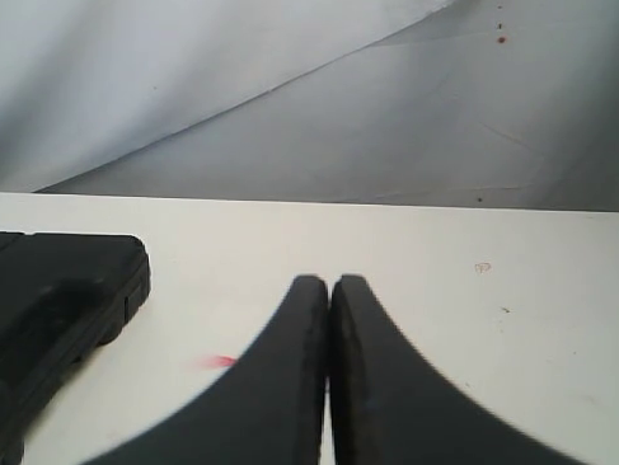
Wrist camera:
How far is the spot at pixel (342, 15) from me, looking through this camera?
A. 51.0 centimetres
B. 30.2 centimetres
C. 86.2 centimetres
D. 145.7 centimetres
C
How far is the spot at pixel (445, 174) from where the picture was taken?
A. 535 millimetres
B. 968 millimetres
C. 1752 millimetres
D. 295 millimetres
B
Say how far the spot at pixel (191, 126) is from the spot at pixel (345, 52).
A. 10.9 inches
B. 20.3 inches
A
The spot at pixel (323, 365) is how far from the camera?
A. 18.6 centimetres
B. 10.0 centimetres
B
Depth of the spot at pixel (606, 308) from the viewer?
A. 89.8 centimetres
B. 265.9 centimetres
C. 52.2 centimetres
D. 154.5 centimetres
C
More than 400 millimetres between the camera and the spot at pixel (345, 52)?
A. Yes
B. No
A
